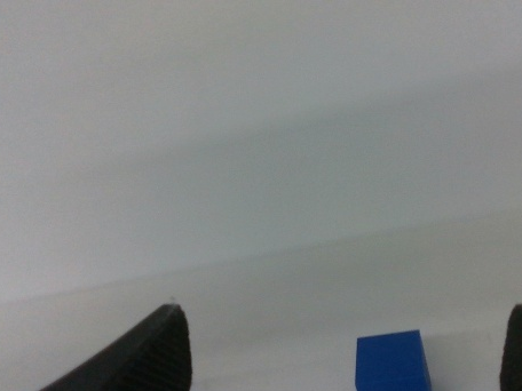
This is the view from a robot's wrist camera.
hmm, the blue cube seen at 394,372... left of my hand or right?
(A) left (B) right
(B)

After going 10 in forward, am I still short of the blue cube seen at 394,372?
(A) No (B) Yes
(A)

